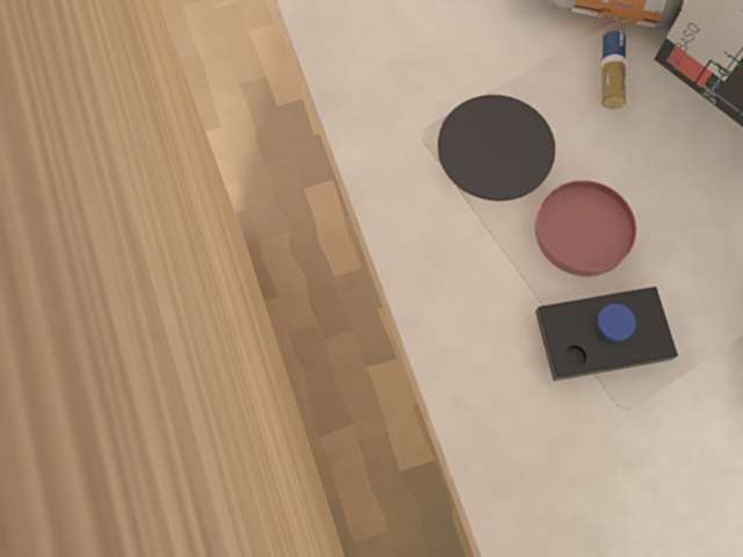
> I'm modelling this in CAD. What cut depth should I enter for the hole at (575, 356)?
around 0.7 cm
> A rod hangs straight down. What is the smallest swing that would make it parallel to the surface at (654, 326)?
around 90 deg
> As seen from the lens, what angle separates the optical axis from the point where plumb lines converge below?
around 20 deg
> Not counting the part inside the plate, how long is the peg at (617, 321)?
around 0.7 cm
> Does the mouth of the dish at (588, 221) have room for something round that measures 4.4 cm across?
yes
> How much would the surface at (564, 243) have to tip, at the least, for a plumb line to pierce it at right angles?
around 0 deg
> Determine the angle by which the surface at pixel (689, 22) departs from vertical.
around 0 deg
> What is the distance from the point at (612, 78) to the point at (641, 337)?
around 23.8 cm
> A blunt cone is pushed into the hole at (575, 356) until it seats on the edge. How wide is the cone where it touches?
around 1.8 cm
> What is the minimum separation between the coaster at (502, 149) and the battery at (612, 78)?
around 5.2 cm
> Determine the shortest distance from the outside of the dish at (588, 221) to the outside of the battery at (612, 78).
around 8.3 cm
